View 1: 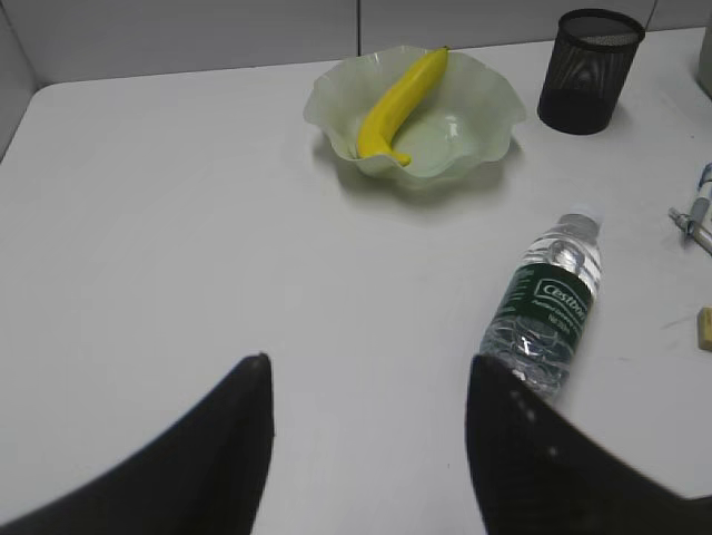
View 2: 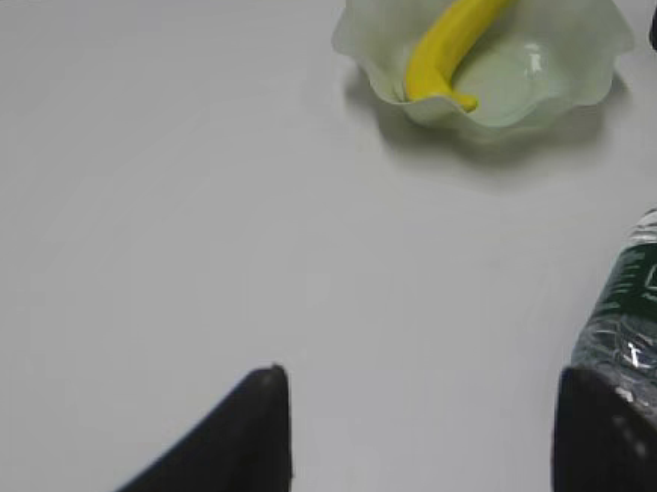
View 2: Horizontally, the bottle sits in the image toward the right.
